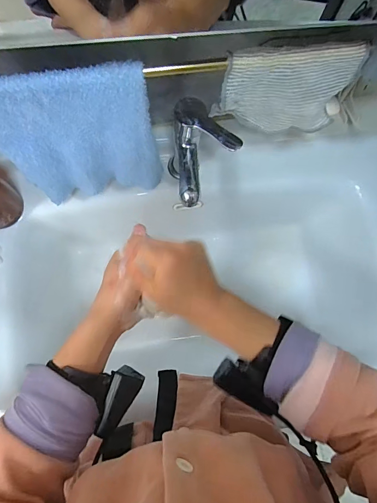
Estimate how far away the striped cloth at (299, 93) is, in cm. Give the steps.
Opposite edges: (211, 113), (369, 47)
True size ≈ 17.9 cm
Size in the image = √((369 − 211)² + (113 − 47)²) = 171 px
Focal length ≈ 340 px
Distance from the camera = focal length × true size / size in the image = 340 × 17.9 / 171 = 35.6 cm
